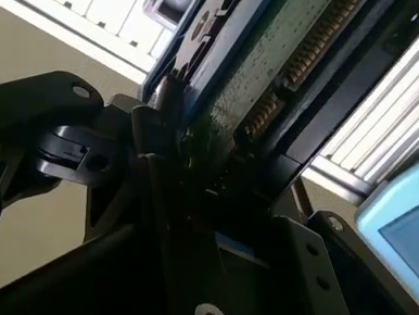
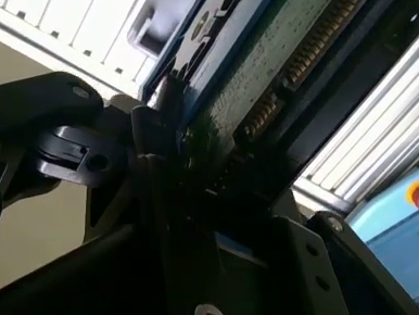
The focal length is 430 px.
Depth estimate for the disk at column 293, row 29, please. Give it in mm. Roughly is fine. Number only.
103
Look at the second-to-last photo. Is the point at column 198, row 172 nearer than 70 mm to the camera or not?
No
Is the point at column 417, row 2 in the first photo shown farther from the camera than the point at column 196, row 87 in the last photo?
No
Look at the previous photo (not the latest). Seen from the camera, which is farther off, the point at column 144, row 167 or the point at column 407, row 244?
point at column 407, row 244
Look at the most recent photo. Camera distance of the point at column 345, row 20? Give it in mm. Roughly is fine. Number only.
93
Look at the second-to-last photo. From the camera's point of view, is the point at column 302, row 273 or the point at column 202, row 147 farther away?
point at column 202, row 147
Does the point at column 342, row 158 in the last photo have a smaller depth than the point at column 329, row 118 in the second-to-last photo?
No
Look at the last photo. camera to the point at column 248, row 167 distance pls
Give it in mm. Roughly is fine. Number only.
108
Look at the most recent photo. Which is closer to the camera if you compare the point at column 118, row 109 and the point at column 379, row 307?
point at column 379, row 307
